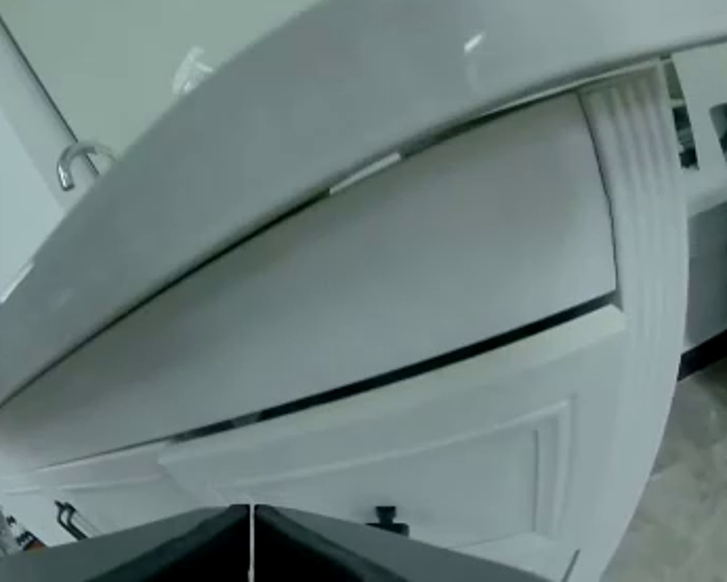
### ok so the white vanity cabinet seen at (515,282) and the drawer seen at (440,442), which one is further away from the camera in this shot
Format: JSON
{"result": "drawer"}

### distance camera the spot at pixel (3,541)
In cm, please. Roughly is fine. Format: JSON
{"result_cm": 32}

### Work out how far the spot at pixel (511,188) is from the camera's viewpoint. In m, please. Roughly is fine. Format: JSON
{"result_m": 0.12}

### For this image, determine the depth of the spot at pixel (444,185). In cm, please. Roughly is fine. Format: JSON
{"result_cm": 12}

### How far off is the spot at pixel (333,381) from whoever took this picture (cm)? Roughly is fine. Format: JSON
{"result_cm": 15}

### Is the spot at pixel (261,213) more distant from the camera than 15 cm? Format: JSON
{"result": false}

